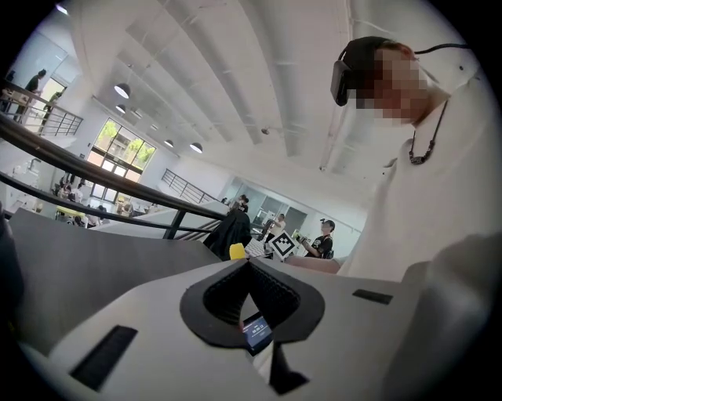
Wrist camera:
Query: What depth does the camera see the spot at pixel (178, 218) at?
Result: 84 cm
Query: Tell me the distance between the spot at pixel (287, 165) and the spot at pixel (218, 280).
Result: 435 cm
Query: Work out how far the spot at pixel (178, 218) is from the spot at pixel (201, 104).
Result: 384 cm
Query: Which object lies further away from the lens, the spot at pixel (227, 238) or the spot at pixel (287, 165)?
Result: the spot at pixel (287, 165)
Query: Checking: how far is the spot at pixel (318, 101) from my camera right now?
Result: 165 cm
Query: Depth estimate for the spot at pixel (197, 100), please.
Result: 279 cm
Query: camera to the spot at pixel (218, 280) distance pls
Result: 7 cm
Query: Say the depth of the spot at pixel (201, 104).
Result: 292 cm
